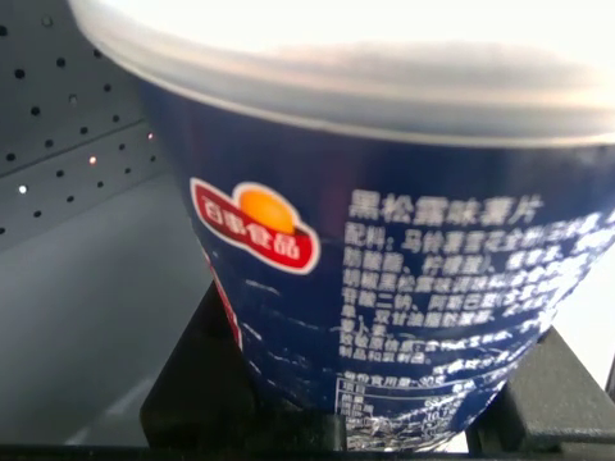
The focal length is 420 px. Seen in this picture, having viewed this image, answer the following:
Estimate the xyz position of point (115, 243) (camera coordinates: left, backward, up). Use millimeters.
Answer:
(138, -307, -10)

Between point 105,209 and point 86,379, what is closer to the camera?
point 86,379

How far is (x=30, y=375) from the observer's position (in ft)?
0.754

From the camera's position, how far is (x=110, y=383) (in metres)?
0.233

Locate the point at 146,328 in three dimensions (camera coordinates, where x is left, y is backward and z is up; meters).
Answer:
(0.099, -0.261, -0.061)

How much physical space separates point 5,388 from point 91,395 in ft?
0.142

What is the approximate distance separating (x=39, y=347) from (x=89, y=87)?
0.560ft

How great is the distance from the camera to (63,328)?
25.2cm

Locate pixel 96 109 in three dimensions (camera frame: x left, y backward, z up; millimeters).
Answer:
(149, -301, 85)

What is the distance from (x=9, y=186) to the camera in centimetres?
27.8

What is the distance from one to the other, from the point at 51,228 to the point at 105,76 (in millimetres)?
118

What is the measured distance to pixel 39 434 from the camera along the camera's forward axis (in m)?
0.213

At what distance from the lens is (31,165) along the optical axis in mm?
284

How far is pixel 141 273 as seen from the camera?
0.950 feet

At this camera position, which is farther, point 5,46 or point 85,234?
point 85,234

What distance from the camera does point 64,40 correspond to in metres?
0.262

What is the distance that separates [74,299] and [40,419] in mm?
74

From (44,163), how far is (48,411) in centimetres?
16.3

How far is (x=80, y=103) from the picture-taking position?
0.950ft

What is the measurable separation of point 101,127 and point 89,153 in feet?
0.069

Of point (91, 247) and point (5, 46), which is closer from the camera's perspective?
point (5, 46)
